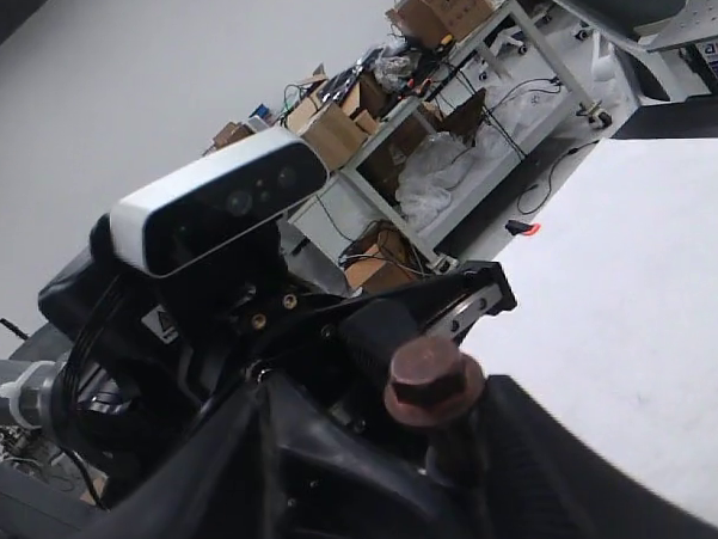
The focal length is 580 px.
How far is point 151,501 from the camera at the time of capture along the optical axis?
81 mm

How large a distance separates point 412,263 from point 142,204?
214.7 cm

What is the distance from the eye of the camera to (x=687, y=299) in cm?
47.5

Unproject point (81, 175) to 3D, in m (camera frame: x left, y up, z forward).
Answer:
(1.451, 0.496, 3.085)

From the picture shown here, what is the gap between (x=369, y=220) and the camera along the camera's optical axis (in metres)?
2.50

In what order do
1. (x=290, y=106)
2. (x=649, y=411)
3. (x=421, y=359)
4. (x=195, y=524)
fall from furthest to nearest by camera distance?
(x=290, y=106) > (x=649, y=411) > (x=421, y=359) > (x=195, y=524)

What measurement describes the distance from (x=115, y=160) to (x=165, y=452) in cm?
317.2

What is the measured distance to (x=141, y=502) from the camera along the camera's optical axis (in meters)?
0.08

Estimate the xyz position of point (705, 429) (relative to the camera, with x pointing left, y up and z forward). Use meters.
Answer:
(-0.228, -0.105, 0.391)

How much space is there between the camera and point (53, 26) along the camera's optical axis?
9.429 ft

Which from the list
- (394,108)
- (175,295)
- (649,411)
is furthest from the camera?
(394,108)

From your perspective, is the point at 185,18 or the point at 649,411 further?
the point at 185,18

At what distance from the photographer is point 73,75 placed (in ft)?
9.68

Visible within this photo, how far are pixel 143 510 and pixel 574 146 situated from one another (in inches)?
88.92

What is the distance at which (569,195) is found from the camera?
716mm

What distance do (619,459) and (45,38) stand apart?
3264 millimetres

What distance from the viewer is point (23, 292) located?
3.15m

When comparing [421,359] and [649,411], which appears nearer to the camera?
[421,359]

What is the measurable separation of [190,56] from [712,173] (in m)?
2.94

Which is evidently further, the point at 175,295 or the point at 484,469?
the point at 175,295

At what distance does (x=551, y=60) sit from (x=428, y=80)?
1.415 ft

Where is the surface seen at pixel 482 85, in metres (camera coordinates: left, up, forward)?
(-0.524, 0.783, 2.465)

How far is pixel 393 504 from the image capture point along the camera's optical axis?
143 millimetres
